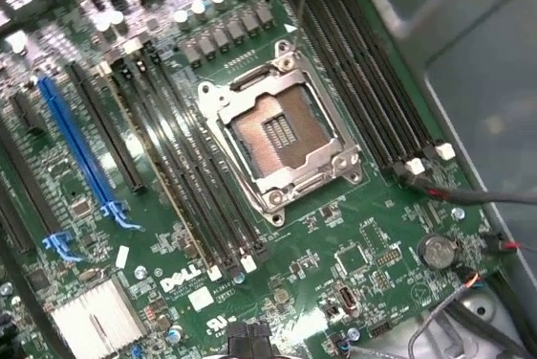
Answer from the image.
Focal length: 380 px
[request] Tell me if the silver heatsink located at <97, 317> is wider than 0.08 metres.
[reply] No.
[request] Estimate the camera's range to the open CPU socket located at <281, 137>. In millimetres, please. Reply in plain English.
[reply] The range from the camera to the open CPU socket located at <281, 137> is 239 millimetres.
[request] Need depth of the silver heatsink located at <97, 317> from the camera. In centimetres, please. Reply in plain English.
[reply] Measured from the camera, the silver heatsink located at <97, 317> is 23.2 centimetres away.
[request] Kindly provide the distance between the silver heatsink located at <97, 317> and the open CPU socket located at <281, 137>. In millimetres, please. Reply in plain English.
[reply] The straight-line distance between the silver heatsink located at <97, 317> and the open CPU socket located at <281, 137> is 161 millimetres.
